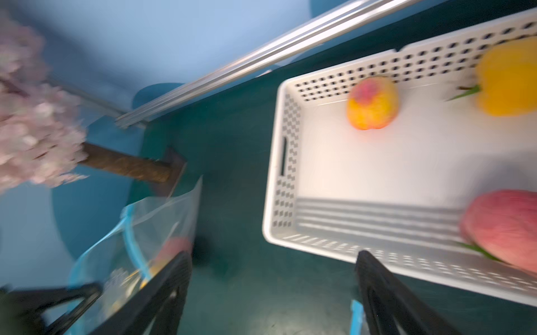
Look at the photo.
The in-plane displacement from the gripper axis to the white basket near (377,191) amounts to 16 cm to the right and 8 cm down.
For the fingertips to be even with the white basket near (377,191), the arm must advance 17 cm.
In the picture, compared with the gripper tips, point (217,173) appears higher.
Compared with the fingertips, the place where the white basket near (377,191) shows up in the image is higher.
